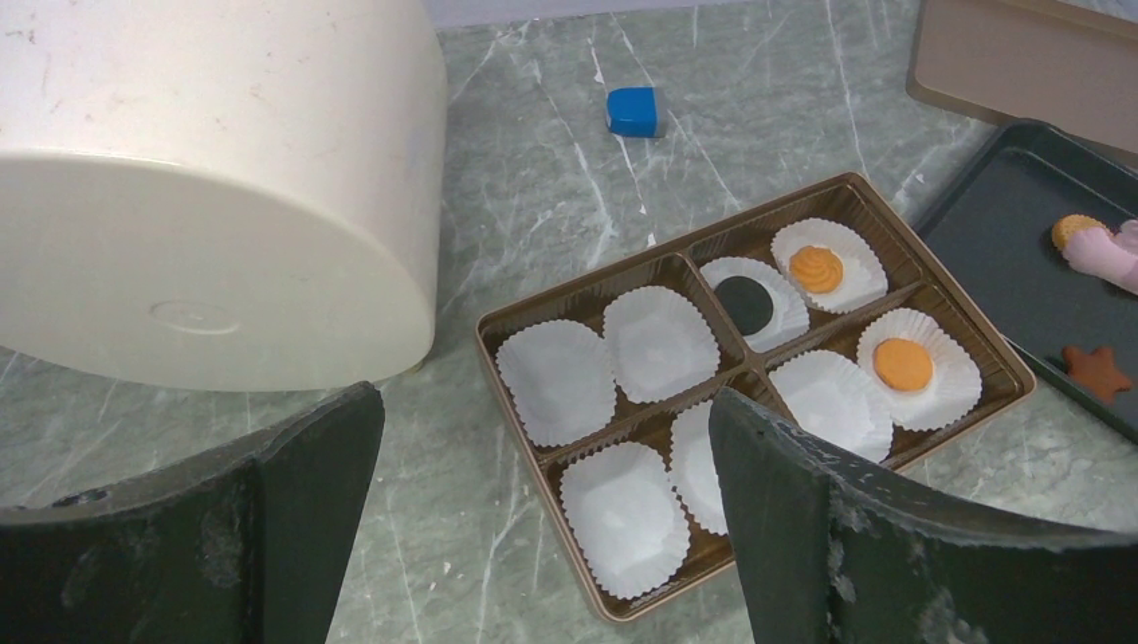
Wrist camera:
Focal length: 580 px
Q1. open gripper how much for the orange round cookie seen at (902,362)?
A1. about 43 mm

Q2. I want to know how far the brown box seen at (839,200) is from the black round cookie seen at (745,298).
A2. about 111 mm

